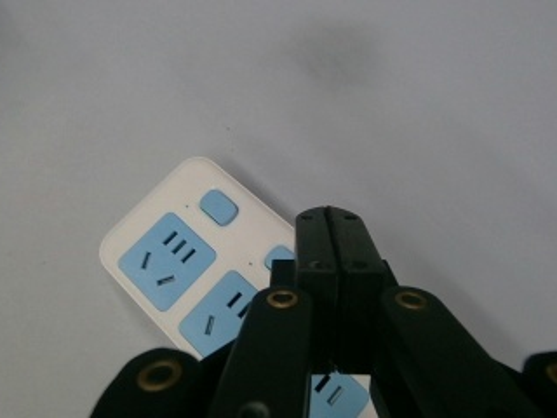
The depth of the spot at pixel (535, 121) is 0.20 m.
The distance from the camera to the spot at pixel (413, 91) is 0.22 m.
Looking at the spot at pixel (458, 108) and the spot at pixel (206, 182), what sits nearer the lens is the spot at pixel (206, 182).
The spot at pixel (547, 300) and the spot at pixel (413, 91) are 0.13 m apart.
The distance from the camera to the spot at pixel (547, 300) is 0.17 m.
